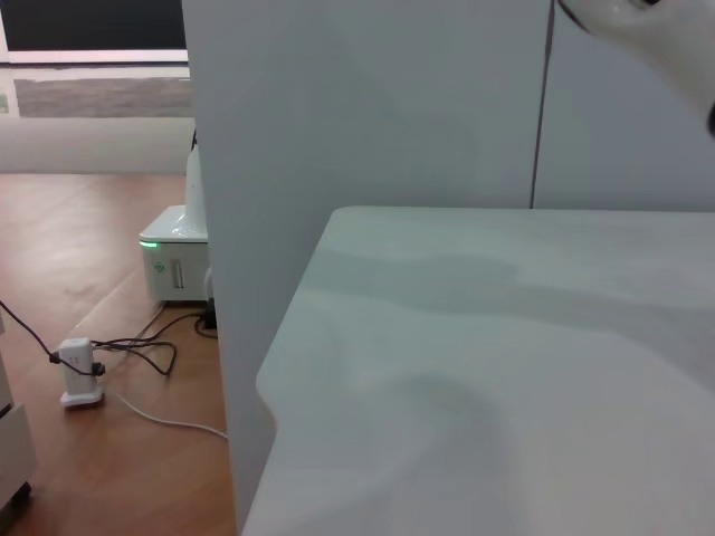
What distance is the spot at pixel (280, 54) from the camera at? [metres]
About 0.712 metres
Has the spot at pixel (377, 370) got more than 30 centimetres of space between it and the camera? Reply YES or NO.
YES
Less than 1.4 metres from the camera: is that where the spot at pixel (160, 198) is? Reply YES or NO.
NO
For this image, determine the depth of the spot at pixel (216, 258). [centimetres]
About 83.2 centimetres
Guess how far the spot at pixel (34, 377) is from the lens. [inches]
About 71.7 inches
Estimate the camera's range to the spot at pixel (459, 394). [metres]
About 0.400 metres
